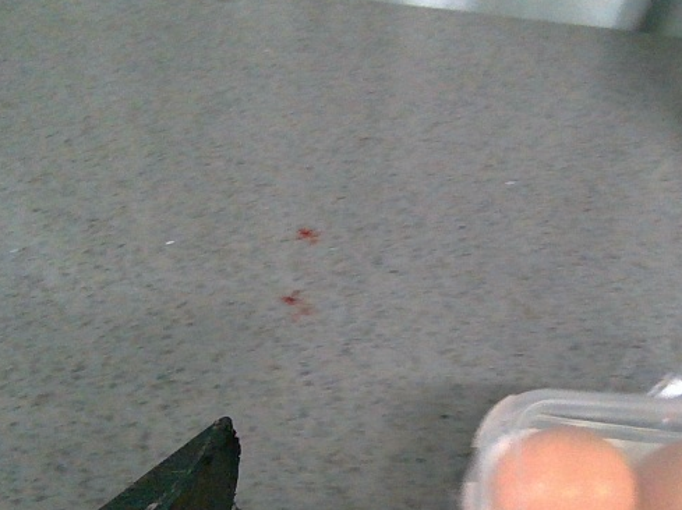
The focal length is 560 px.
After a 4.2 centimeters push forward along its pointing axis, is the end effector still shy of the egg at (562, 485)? no
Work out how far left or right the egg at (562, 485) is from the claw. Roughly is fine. right 0.03 meters
